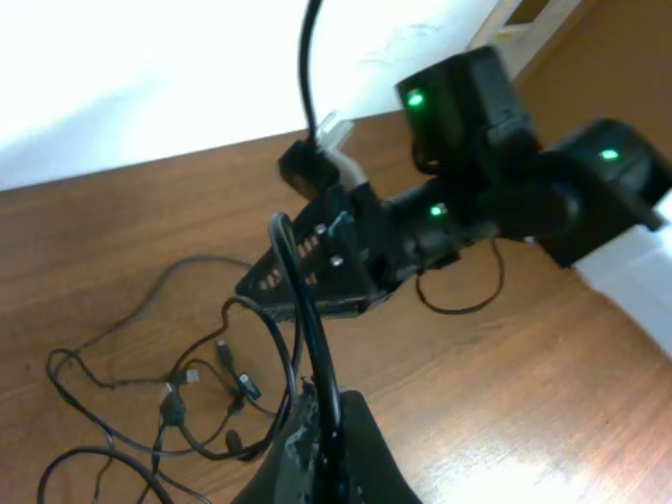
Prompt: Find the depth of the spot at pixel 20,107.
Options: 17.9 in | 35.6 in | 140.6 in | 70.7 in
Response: 17.9 in

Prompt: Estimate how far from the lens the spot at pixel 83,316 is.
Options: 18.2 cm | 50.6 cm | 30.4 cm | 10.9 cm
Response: 50.6 cm

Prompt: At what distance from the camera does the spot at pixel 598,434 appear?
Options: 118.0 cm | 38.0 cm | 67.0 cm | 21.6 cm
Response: 67.0 cm

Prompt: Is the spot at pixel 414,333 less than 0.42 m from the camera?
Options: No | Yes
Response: No

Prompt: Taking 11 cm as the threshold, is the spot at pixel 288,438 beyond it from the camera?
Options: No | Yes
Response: No

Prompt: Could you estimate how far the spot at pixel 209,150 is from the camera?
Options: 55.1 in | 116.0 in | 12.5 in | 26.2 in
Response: 26.2 in

